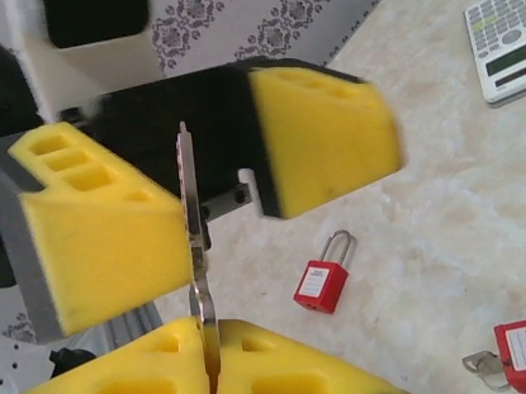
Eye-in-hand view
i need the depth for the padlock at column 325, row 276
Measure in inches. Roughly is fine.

Roughly 19 in.

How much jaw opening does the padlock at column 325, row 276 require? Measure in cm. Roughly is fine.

Around 4 cm, I'd say.

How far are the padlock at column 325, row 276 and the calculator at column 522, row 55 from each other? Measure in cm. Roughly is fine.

Somewhere around 29 cm.

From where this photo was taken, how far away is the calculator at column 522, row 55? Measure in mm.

Close to 477 mm.

